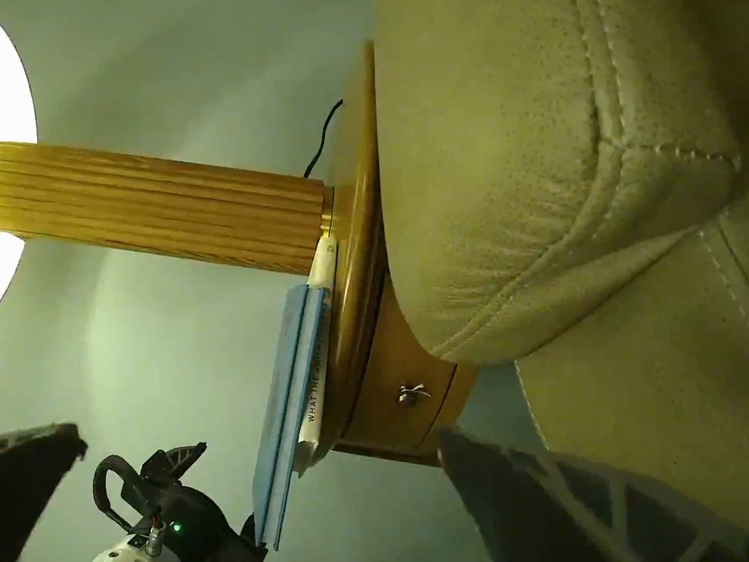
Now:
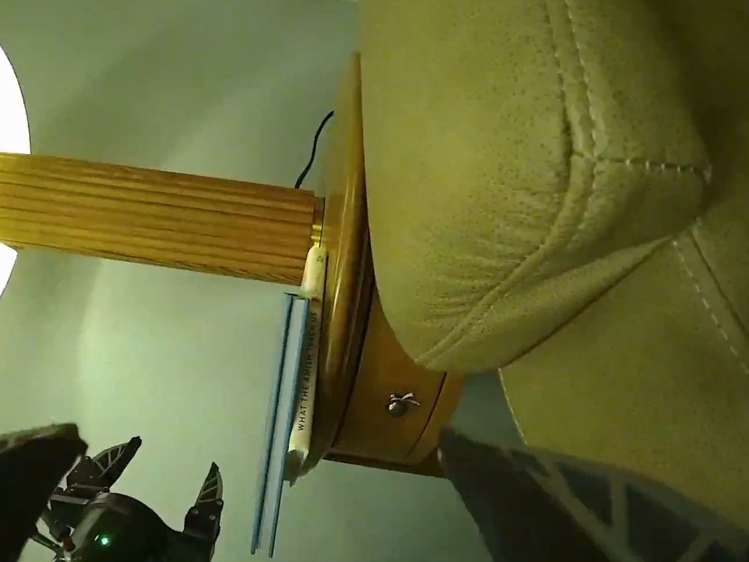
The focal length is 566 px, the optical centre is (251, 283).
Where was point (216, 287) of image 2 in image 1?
[224, 277]
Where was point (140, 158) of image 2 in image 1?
[147, 147]
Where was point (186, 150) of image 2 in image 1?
[195, 139]
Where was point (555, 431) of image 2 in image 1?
[574, 424]
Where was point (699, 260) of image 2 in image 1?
[727, 251]
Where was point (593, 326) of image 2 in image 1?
[616, 318]
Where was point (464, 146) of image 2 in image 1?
[486, 132]
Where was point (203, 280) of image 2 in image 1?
[211, 270]
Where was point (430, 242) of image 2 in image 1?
[449, 231]
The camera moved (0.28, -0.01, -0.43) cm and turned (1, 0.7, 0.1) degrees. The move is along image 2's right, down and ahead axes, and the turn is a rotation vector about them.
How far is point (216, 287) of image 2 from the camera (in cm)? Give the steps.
Match in image 1: (224, 277)
Lens distortion: small
Without the rotation = (224, 277) rotated by (-1, -0.7, -0.1) degrees = (217, 287)
Shift in x = 217 − 216 = 1 px, too small to triangulate
Estimated depth ≈ 105.6 cm
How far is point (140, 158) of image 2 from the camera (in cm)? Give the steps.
Match in image 1: (147, 147)
Lens distortion: small
Without the rotation = (147, 147) rotated by (-1, -0.7, -0.1) degrees = (140, 157)
Shift in y = 157 − 158 = -1 px, too small to triangulate
Estimated depth ≈ 115.6 cm
